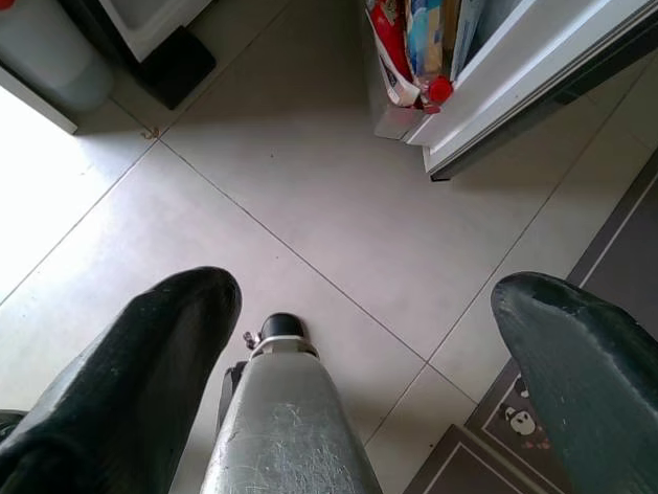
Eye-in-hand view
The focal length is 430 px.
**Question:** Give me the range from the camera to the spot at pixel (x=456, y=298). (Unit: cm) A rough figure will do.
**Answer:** 71 cm

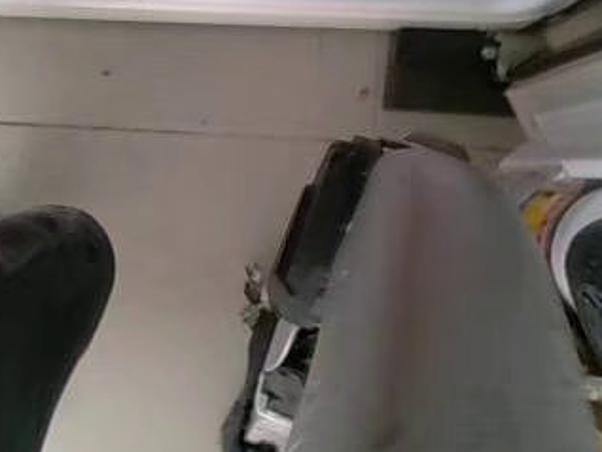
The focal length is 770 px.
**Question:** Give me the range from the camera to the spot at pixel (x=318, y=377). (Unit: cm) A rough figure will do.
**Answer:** 13 cm

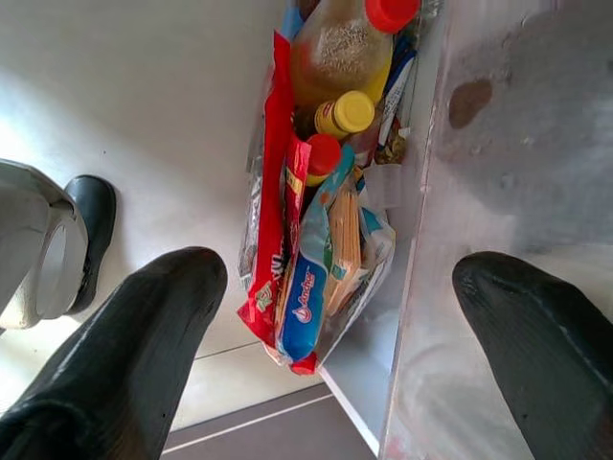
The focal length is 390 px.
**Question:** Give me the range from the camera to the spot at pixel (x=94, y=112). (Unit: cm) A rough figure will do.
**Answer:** 52 cm

